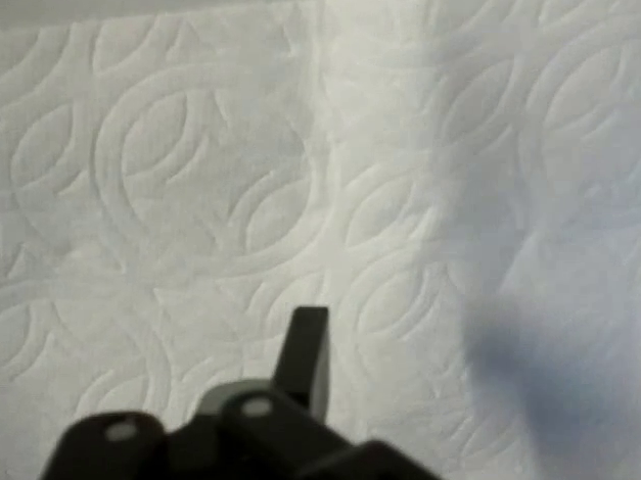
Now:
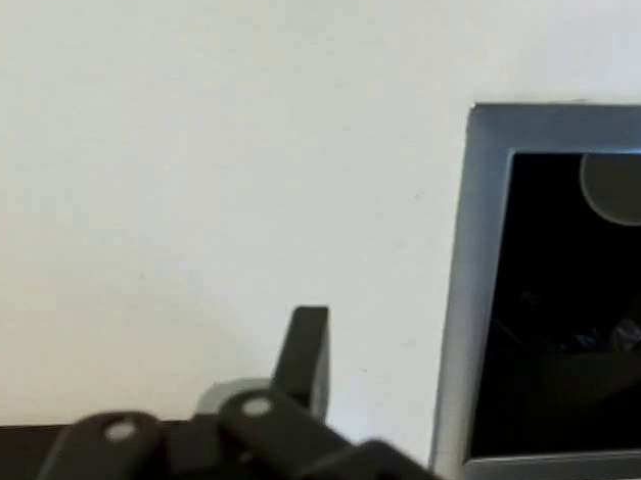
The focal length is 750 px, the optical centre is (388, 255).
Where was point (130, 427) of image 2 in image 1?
on the gripper
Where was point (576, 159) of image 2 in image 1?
out of view
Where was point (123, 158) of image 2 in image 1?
out of view
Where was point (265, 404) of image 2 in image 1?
on the gripper
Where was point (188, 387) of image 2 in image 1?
out of view
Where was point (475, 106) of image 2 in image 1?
out of view
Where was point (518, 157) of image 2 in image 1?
out of view
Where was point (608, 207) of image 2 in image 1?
out of view
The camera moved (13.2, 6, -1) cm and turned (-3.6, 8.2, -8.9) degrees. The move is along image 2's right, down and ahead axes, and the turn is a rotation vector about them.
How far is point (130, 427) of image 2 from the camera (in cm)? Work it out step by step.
Match in image 1: it moves with the camera, so can't triangulate
Depth by eye ≈ 10.7 cm
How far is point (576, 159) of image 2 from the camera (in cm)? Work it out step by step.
Match in image 1: out of view, so can't triangulate
Depth by eye ≈ 27.0 cm
